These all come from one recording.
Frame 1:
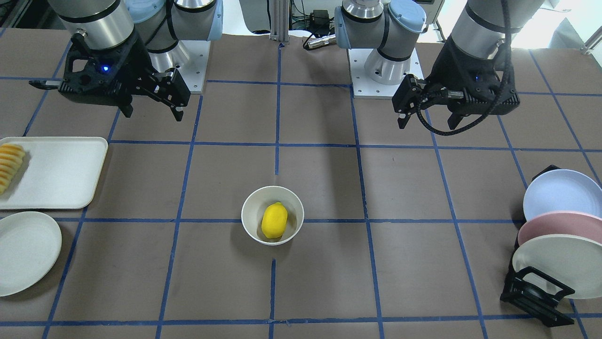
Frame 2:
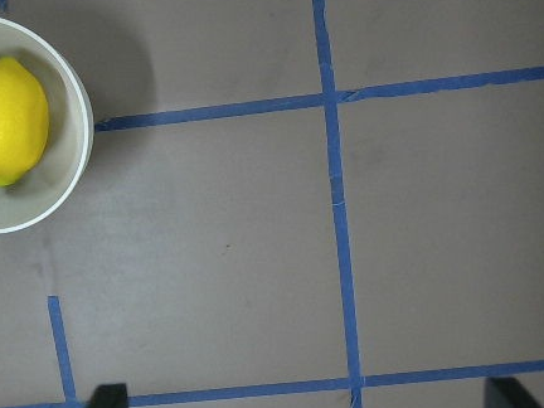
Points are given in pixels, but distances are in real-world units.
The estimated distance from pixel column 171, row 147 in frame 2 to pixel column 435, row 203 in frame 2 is 21.5 cm.
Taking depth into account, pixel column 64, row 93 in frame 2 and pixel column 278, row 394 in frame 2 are 30.6 cm apart.
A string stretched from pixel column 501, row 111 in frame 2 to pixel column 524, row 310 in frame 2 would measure 16.4 cm.
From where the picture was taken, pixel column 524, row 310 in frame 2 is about 48.6 cm away.
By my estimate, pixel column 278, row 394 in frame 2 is 50.6 cm from the camera.
